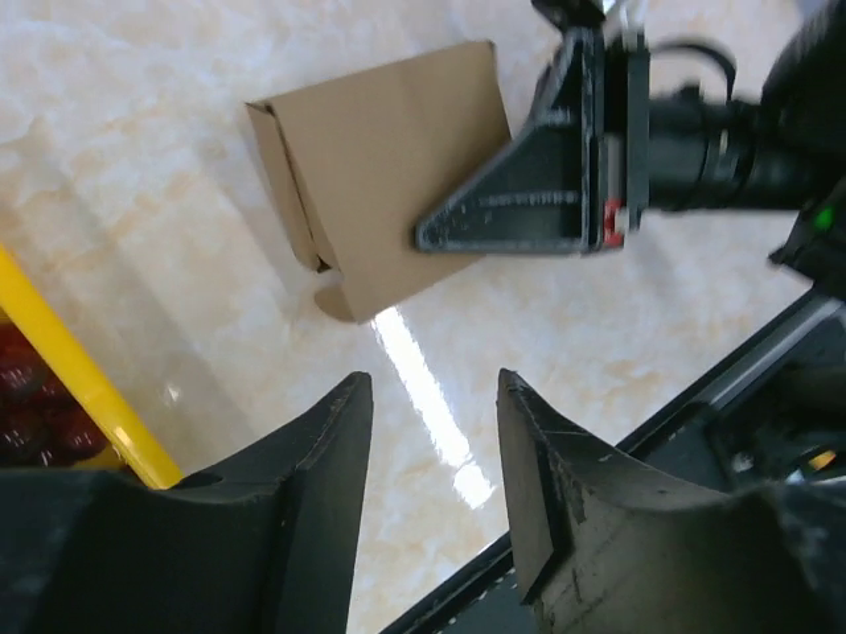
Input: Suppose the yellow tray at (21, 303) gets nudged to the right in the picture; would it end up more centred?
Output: yes
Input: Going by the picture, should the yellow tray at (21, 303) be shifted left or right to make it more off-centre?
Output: left
